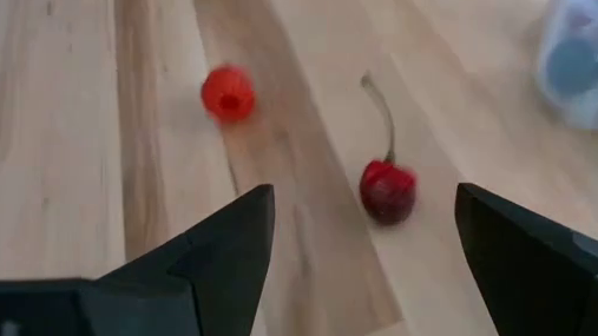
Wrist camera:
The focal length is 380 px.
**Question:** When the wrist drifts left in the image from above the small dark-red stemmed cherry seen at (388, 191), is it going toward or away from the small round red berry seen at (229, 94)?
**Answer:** Toward

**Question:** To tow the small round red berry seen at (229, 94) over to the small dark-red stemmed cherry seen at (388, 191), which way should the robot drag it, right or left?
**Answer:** Right

